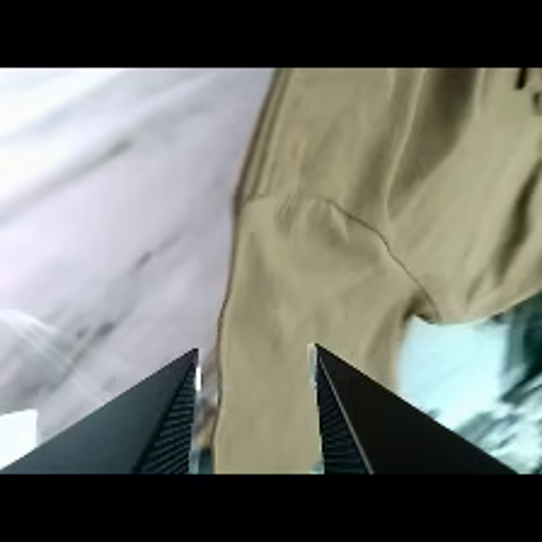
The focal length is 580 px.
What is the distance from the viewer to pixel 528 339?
79.1 centimetres

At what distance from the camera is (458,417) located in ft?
2.223

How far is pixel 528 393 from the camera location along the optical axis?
3.044 ft

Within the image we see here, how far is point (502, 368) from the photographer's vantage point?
2.439 feet
